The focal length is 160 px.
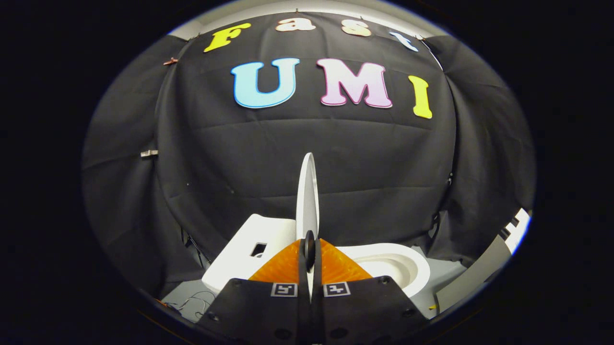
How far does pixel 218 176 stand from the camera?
684 mm

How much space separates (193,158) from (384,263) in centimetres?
107.3

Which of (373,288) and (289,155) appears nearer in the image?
(373,288)

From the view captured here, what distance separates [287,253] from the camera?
0.11 m

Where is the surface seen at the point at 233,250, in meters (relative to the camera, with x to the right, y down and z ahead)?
(-0.203, 0.214, 0.334)

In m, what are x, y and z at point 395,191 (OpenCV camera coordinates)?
(0.472, 0.081, 0.788)

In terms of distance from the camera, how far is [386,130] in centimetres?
69.3

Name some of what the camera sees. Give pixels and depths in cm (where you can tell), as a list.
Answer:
- dark booth wall [383, 158]: 73.2 cm
- toilet lid [307, 196]
- white tank [244, 254]: 33.2 cm

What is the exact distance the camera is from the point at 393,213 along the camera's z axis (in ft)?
2.73

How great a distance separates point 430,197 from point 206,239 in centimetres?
152.1

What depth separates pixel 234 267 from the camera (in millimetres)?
275

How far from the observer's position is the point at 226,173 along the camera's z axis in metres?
0.68

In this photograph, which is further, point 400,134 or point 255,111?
point 400,134

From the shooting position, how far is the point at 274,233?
0.44 metres

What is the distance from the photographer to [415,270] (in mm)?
401

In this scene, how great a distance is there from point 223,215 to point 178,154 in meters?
0.47

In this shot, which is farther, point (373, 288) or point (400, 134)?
point (400, 134)

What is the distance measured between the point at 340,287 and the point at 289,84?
31.20 inches
